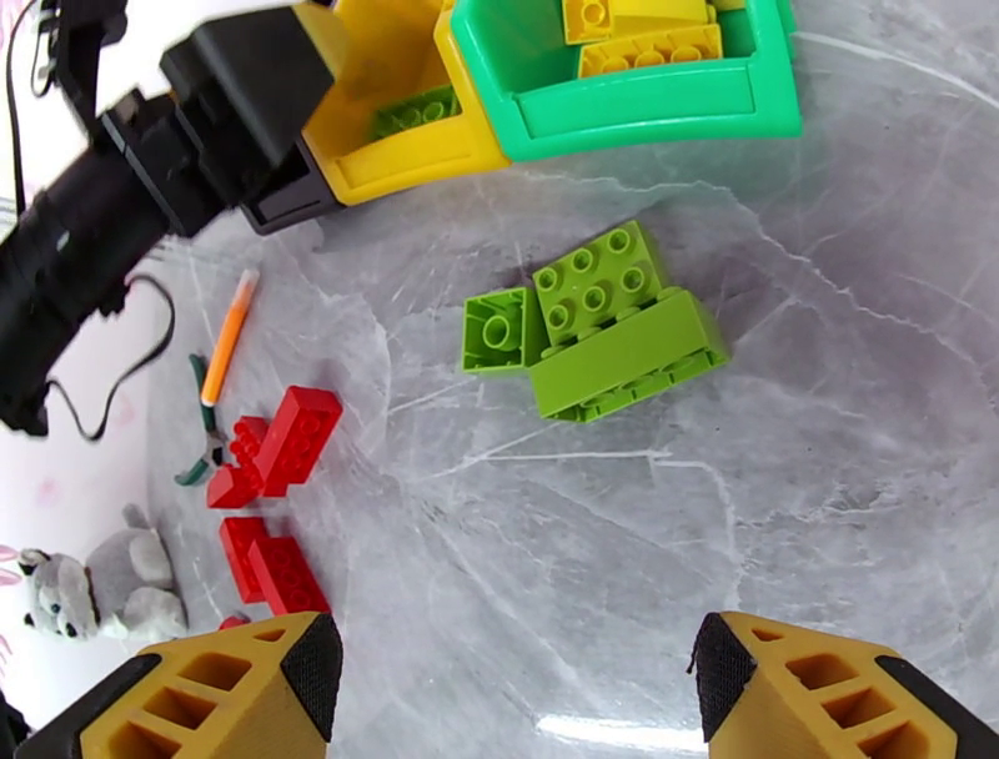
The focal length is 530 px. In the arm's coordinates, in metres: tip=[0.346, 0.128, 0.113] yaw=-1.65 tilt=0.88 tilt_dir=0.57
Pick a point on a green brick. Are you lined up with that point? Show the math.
Green brick: at (667, 343)
Spot straight below the gripper: (693, 562)
Offset right in the image: about 0.003 m
Offset up in the image: about 0.071 m
Image right, in the arm's axes = (cos(yaw), sin(yaw)) = (cos(-1.65), sin(-1.65)) = (-0.079, -0.997)
Image up, in the arm's axes = (-sin(yaw), cos(yaw)) = (0.997, -0.079)
Move = offset right * image right + offset up * image up = 0.003 * (-0.079, -0.997) + 0.071 * (0.997, -0.079) = (0.071, -0.009) m
New position = tip + move = (0.346, 0.128) + (0.071, -0.009) = (0.417, 0.119) m
Length of the move = sqrt(0.071^2 + (-0.009)^2) = 0.072 m
Lined up (within 0.02 m)? 0.072 >= 0.02, so no
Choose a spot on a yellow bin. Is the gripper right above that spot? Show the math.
Yellow bin: at (403, 54)
Spot straight below the gripper: (693, 562)
Offset right in the image: about -0.143 m
Offset up in the image: about 0.291 m
Image right, in the arm's axes = (cos(yaw), sin(yaw)) = (cos(-1.65), sin(-1.65)) = (-0.079, -0.997)
Image up, in the arm's axes = (-sin(yaw), cos(yaw)) = (0.997, -0.079)
Move = offset right * image right + offset up * image up = -0.143 * (-0.079, -0.997) + 0.291 * (0.997, -0.079) = (0.301, 0.120) m
New position = tip + move = (0.346, 0.128) + (0.301, 0.120) = (0.647, 0.248) m
Length of the move = sqrt(0.301^2 + 0.120^2) = 0.324 m
Lined up (within 0.02 m)? 0.324 >= 0.02, so no
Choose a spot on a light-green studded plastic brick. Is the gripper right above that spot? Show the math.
Light-green studded plastic brick: at (505, 341)
Spot straight below the gripper: (693, 562)
Offset right in the image: about -0.065 m
Offset up in the image: about 0.084 m
Image right, in the arm's axes = (cos(yaw), sin(yaw)) = (cos(-1.65), sin(-1.65)) = (-0.079, -0.997)
Image up, in the arm's axes = (-sin(yaw), cos(yaw)) = (0.997, -0.079)
Move = offset right * image right + offset up * image up = -0.065 * (-0.079, -0.997) + 0.084 * (0.997, -0.079) = (0.089, 0.058) m
New position = tip + move = (0.346, 0.128) + (0.089, 0.058) = (0.435, 0.186) m
Length of the move = sqrt(0.089^2 + 0.058^2) = 0.106 m
Lined up (within 0.02 m)? 0.106 >= 0.02, so no
